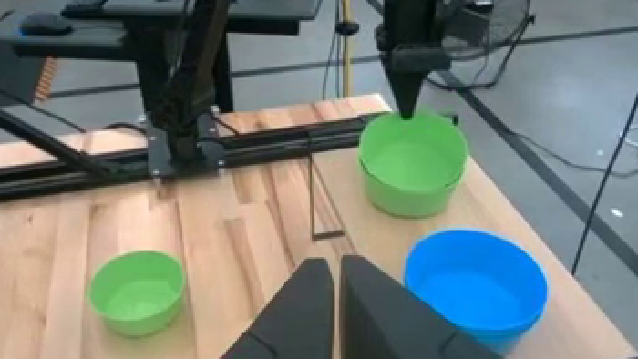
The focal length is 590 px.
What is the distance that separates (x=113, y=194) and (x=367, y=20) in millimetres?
2964

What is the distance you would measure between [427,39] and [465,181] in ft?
0.612

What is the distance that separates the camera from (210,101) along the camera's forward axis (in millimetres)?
956

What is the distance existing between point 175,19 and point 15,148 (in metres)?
0.432

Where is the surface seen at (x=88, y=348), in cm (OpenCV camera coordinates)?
(-27.6, 20.2, 68.6)

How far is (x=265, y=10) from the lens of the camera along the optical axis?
1.200 meters

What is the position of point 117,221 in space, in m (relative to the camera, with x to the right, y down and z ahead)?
(-0.306, 0.063, 0.876)

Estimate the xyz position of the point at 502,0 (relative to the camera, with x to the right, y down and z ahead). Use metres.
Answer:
(0.854, -0.839, 2.832)

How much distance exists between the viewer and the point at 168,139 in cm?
95.1

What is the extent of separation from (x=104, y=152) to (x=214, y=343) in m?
0.468

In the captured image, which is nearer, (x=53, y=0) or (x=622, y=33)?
(x=53, y=0)

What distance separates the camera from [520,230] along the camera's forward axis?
0.653 metres

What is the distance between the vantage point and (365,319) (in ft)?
0.273

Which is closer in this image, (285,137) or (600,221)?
(285,137)

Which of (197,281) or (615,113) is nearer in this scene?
(197,281)

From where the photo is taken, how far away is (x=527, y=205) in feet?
7.306

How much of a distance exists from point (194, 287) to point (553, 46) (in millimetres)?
3078

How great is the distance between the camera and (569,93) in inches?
114.90

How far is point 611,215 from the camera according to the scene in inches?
86.98

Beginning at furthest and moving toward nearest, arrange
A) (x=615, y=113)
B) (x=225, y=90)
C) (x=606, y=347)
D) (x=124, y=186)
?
(x=615, y=113) > (x=225, y=90) > (x=124, y=186) > (x=606, y=347)

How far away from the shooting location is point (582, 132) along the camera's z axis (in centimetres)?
263.0

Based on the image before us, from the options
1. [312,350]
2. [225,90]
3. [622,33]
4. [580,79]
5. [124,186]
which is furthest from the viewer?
[622,33]

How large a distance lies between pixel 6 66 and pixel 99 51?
91.33 inches
